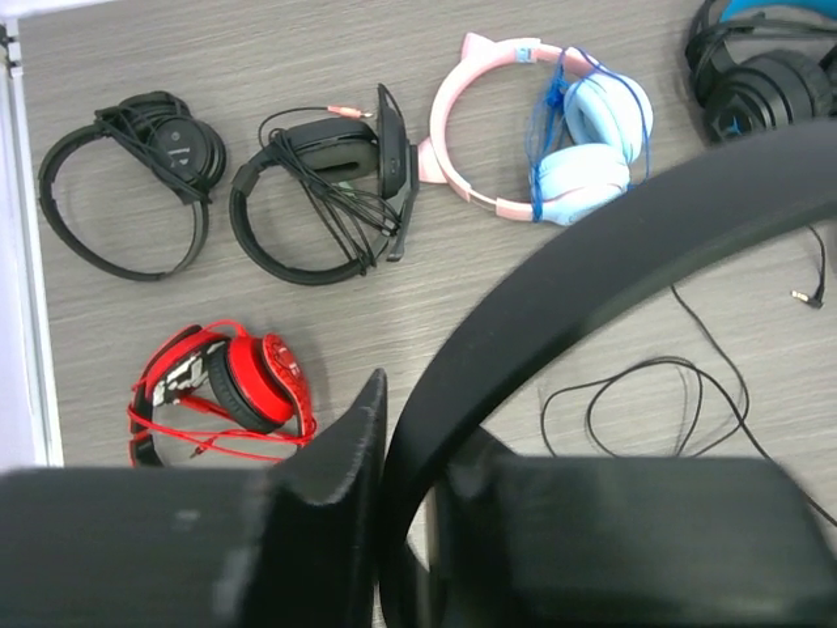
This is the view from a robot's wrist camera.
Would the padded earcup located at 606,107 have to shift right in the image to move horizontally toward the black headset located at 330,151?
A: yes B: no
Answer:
B: no
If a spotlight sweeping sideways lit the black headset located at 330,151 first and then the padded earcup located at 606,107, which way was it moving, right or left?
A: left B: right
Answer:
B: right
